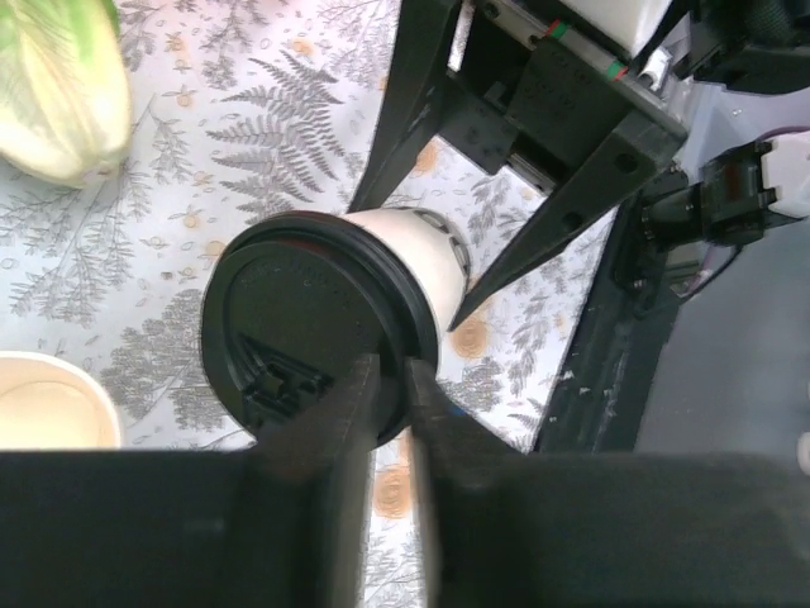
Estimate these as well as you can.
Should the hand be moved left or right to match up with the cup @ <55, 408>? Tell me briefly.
Left, no doubt.
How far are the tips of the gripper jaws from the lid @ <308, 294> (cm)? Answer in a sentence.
It's 3.4 centimetres.
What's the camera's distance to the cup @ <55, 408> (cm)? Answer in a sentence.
The depth is 29.0 centimetres.
